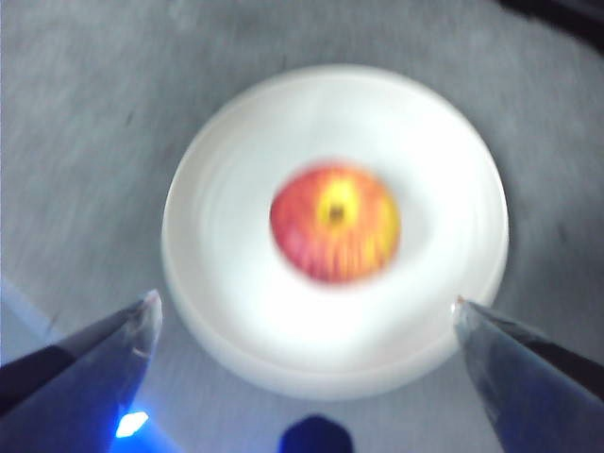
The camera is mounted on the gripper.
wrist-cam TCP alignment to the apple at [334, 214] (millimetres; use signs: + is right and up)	12, 4
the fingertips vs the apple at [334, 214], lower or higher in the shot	lower
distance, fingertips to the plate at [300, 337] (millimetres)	129
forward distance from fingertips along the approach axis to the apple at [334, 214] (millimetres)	76
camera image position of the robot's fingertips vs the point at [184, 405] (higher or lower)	higher
